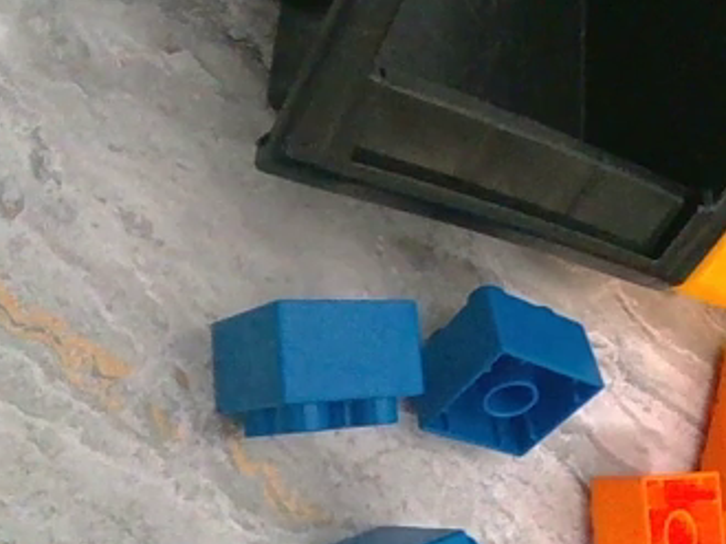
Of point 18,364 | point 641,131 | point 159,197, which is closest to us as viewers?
point 18,364

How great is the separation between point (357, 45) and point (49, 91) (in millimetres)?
65

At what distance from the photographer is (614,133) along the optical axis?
24.5cm

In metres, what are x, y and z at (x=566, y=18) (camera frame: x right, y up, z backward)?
(0.063, 0.078, -0.261)

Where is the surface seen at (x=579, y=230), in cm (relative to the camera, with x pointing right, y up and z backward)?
(5.2, 1.0, -20.3)

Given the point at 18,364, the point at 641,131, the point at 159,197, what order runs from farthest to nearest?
1. the point at 641,131
2. the point at 159,197
3. the point at 18,364

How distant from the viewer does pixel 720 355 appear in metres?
0.274

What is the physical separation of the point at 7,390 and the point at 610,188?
13.2 cm

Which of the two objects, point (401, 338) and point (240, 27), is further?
point (240, 27)

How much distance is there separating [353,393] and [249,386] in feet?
0.066

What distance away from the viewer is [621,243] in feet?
0.692

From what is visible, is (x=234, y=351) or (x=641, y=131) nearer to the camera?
(x=234, y=351)

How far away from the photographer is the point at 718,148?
8.32 inches

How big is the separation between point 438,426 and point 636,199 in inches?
2.80

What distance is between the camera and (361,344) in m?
0.168

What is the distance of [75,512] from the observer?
0.166 metres

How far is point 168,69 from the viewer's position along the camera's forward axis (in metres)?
0.194

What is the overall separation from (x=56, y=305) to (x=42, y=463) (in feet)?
0.097

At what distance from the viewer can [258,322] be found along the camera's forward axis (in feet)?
0.553

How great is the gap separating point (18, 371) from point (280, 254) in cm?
5.9

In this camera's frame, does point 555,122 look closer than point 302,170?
No

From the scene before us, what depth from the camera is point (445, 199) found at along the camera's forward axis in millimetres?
185

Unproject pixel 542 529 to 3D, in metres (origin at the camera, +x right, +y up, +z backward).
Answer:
(0.047, -0.067, -0.221)
